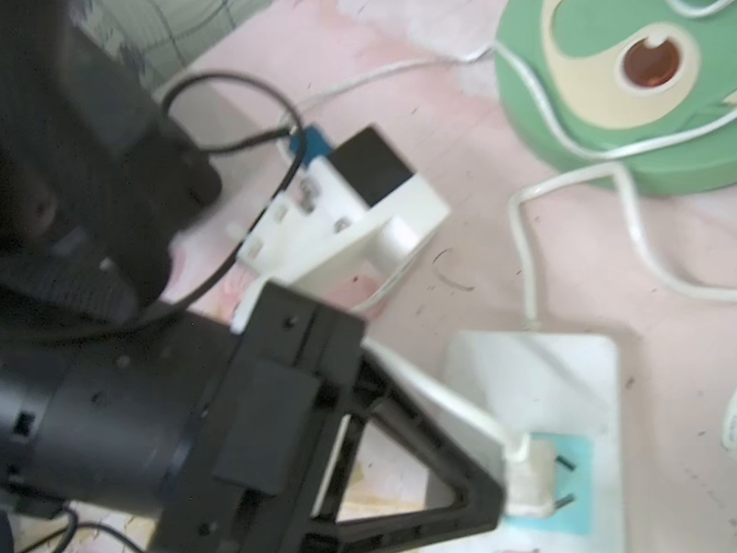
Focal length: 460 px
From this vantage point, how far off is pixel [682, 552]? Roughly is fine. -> 16 cm.
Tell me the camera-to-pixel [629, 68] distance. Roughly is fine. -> 24 cm.
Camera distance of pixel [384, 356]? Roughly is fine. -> 16 cm.
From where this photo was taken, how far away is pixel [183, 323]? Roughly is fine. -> 14 cm.
